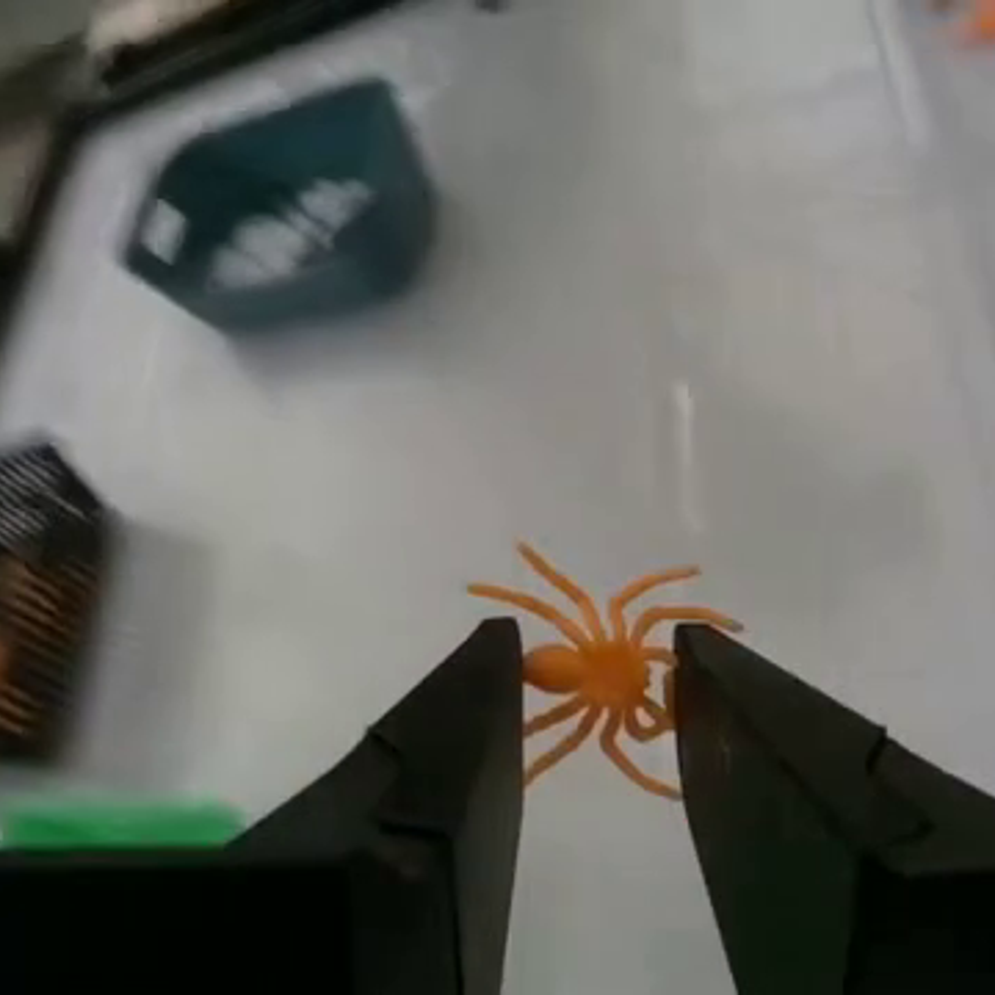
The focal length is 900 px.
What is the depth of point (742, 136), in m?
0.400
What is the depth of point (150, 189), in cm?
46.7
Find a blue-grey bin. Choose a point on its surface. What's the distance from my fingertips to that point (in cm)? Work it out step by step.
Where the fingertips would meet: at (602, 662), depth ≈ 11.0 cm
Blue-grey bin: at (335, 136), depth ≈ 45.7 cm
Ahead = object depth − fingertip depth = 45.7 − 11.0 = 34.7 cm
Right of the fingertips ≈ -10.4 cm
Down from the fingertips ≈ -20.8 cm
Straight-line distance = √(ahead² + right² + down²) = √(34.7² + (-10.4)² + (-20.8)²) = 41.8 cm
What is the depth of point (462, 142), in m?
0.478
